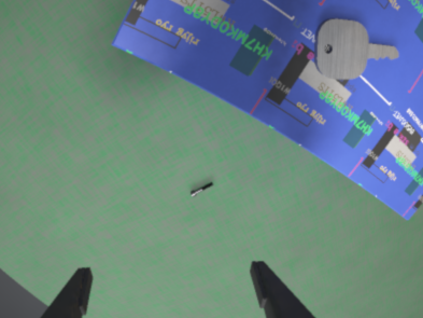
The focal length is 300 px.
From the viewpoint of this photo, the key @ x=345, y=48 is 4.5 in away.
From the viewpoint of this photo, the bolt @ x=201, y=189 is 8.4 in away.
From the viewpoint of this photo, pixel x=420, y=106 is 5.3 in away.
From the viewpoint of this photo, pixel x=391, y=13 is 4.3 in away.
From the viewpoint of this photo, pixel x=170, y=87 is 7.1 in away.
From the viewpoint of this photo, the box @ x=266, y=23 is 4.2 in away.
